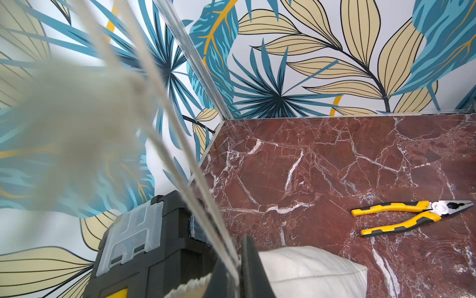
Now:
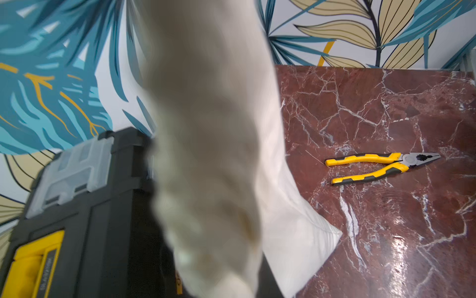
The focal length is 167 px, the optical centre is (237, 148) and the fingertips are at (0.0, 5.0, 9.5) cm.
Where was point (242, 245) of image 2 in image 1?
out of view
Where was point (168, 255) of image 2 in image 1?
out of view
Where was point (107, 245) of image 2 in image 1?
out of view
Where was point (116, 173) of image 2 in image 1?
[167, 234]
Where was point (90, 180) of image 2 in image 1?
[147, 241]
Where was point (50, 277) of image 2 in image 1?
out of view
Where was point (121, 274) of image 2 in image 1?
out of view
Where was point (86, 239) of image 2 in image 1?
[146, 297]
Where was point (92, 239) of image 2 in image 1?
[151, 297]
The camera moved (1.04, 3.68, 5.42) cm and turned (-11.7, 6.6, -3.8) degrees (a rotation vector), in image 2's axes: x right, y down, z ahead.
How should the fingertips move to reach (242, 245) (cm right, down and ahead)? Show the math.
Match in image 1: out of view, so can't triangulate
Depth by eye ≈ 8.8 cm
Right of the camera ≈ 0.2 cm
Down from the camera ≈ 4.8 cm
Offset = (right, down, depth) − fingertips = (0.2, 4.8, 8.8) − (0.0, 5.0, 9.5) = (0.2, -0.2, -0.7) cm
Between the fingers? yes
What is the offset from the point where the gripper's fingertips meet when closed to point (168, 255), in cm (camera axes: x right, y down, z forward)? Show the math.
Match in image 1: out of view, so can't triangulate
Depth by eye ≈ 24.1 cm
Right of the camera ≈ -10.0 cm
Down from the camera ≈ 14.5 cm
Offset = (right, down, depth) − fingertips = (-10.0, 14.5, 24.1) − (0.0, 5.0, 9.5) = (-10.0, 9.5, 14.6) cm
Between the fingers? no
